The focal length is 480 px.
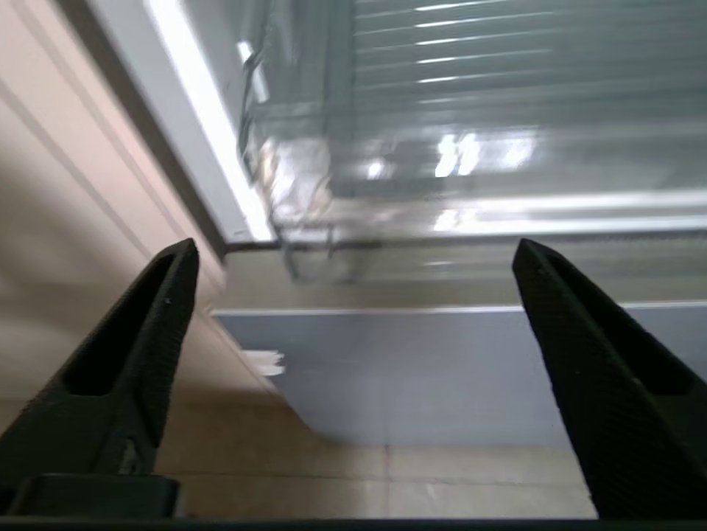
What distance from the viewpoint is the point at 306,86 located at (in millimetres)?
340

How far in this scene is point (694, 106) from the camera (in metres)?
0.343

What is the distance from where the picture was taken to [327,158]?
0.360m

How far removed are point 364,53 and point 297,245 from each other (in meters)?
0.164

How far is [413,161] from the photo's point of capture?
367 mm

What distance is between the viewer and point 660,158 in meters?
0.361

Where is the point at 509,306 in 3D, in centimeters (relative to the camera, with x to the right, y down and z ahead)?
(12.2, 3.2, 38.5)

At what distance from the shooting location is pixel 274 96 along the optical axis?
33.0 cm

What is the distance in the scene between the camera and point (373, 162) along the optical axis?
36.5 cm

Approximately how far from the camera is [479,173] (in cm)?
37.2

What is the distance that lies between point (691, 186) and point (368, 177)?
9.33 inches

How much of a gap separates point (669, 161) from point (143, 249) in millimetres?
457

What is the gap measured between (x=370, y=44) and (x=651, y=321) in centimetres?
30.6

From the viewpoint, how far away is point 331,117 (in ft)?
1.143

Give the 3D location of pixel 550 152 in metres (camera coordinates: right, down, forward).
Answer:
(0.144, -0.083, 0.362)

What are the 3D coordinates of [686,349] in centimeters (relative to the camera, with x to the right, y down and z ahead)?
(30.0, 7.6, 45.1)
